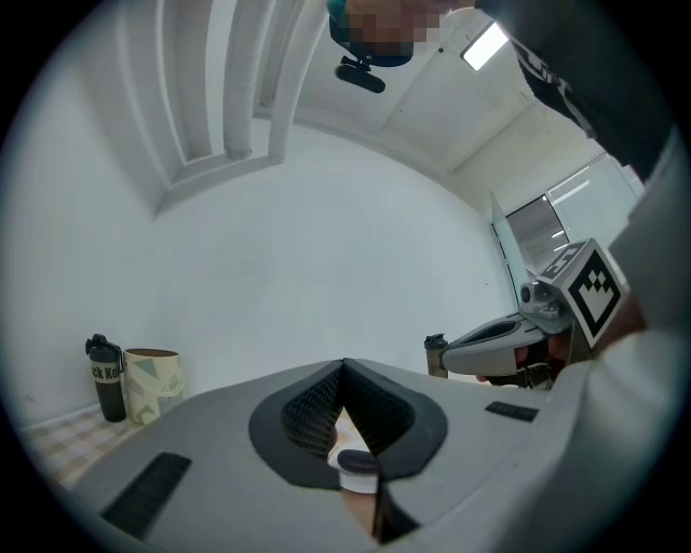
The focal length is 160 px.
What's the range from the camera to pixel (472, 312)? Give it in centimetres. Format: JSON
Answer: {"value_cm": 96.6}
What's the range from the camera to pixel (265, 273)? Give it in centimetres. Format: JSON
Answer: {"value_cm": 53.6}
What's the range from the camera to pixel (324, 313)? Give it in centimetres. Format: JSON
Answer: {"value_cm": 57.9}
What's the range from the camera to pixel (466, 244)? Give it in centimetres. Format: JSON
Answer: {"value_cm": 119.1}
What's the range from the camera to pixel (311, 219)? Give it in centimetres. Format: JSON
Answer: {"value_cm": 66.6}
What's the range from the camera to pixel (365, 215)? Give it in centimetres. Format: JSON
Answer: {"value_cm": 79.5}
